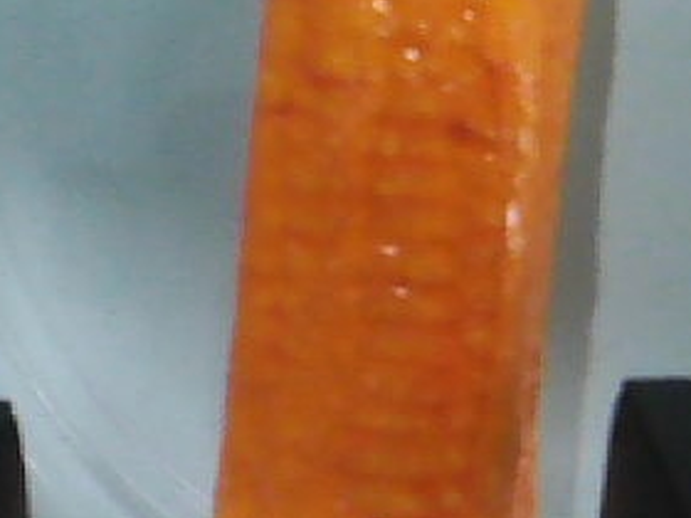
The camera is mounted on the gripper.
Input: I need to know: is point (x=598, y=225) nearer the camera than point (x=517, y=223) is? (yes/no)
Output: No
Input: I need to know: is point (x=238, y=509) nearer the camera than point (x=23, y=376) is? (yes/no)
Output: Yes
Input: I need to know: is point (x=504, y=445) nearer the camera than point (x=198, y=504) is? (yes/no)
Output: Yes
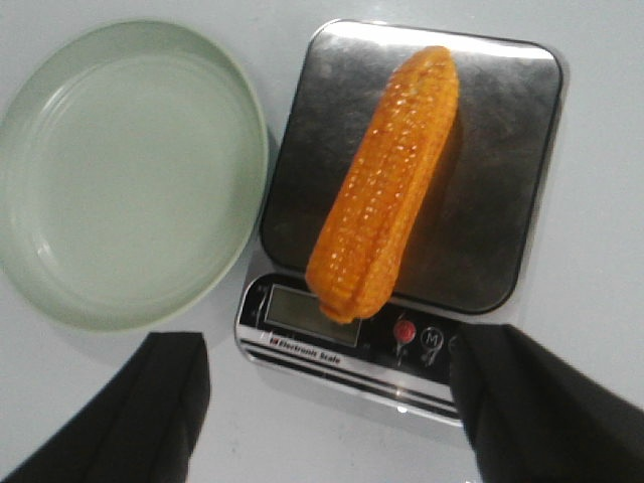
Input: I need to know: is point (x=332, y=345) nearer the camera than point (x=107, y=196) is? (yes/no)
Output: Yes
